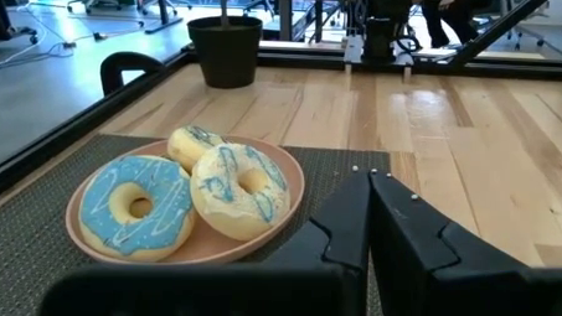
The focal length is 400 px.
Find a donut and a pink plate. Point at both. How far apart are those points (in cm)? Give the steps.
Donut: at (137, 213), depth ≈ 30.0 cm
Pink plate: at (209, 247), depth ≈ 31.1 cm
Gap in the image plane ≈ 5.8 cm
Depth gap = 31.1 − 30.0 = 1.1 cm
Distance = √(gap in the image plane² + depth gap²) = √(5.8² + 1.1²) = 5.9 cm
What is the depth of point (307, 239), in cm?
6.7
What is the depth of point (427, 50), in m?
0.770
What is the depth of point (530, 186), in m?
0.410
